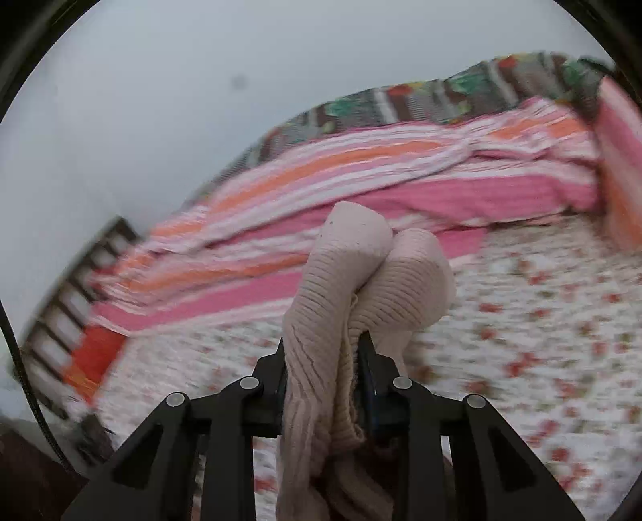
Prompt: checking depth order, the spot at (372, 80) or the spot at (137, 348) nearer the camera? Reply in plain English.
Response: Checking the spot at (372, 80) against the spot at (137, 348), the one with less depth is the spot at (372, 80).

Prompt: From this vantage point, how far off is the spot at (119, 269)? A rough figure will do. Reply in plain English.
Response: The spot at (119, 269) appears at a camera distance of 646 mm.

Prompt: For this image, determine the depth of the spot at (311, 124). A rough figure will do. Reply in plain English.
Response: The distance between the lens and the spot at (311, 124) is 455 mm.

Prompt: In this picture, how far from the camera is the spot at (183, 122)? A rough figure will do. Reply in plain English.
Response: The distance between the camera and the spot at (183, 122) comes out to 596 mm.

